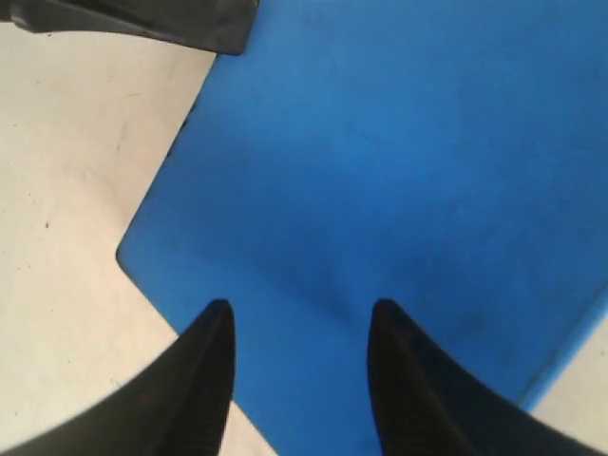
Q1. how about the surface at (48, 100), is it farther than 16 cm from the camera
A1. Yep.

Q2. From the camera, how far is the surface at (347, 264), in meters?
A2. It's roughly 0.14 m from the lens.

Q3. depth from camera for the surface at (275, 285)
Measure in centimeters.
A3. 15 cm from the camera.

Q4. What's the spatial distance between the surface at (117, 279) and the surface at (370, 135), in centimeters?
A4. About 15 cm apart.

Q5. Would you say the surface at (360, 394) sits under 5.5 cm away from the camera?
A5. Nope.

